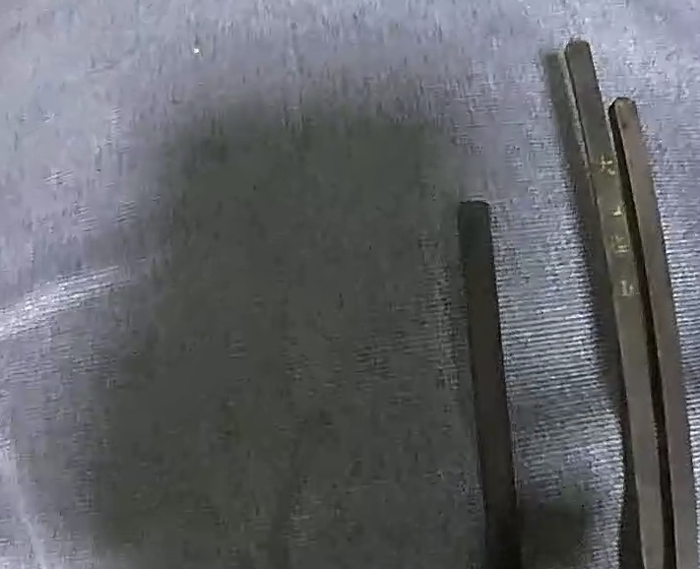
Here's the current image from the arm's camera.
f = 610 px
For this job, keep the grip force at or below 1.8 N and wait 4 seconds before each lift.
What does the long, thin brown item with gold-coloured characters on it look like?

A chopstick

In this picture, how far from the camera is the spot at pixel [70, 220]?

The estimated depth of the spot at pixel [70, 220] from the camera is 0.153 m.

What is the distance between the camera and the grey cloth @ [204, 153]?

In camera coordinates, the grey cloth @ [204, 153] has a depth of 0.153 m.

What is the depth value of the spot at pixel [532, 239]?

Seen from the camera, the spot at pixel [532, 239] lies at a depth of 0.136 m.

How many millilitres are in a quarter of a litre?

250 millilitres

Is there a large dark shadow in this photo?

Yes, a large dark shadow falls across the middle and left.

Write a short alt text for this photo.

Three dark, slender sticks that look like chopsticks lie on a shiny grey cloth with a broad shadow beside them.

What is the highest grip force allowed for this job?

The highest grip force allowed is 1.8 N.

